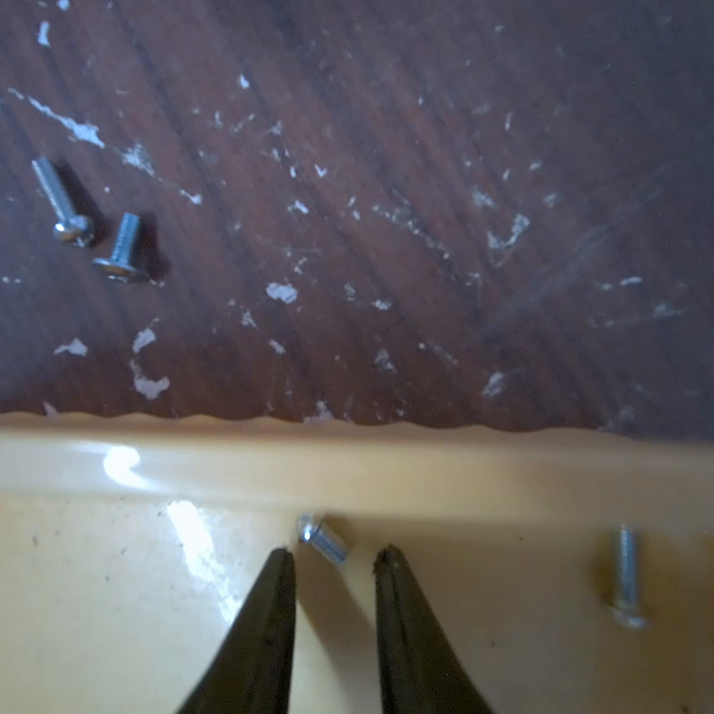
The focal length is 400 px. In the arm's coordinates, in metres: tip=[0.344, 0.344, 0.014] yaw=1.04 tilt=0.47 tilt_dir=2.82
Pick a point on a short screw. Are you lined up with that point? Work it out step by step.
Short screw: at (120, 269)
Where the gripper would land: (331, 571)
Error right in the picture ≈ -0.051 m
Error up in the picture ≈ 0.069 m
Picture right, in the arm's axes = (cos(yaw), sin(yaw)) = (cos(1.04), sin(1.04)) = (0.506, 0.862)
Picture up, in the arm's axes = (-sin(yaw), cos(yaw)) = (-0.862, 0.506)
Move = error right · picture right + error up · picture up = -0.051 · (0.506, 0.862) + 0.069 · (-0.862, 0.506) = (-0.085, -0.009) m
New position = tip + move = (0.344, 0.344) + (-0.085, -0.009) = (0.259, 0.335) m
Length of the move = √((-0.085)² + (-0.009)²) = 0.085 m
Lined up (within 0.02 m)? 0.085 ≥ 0.02, so no
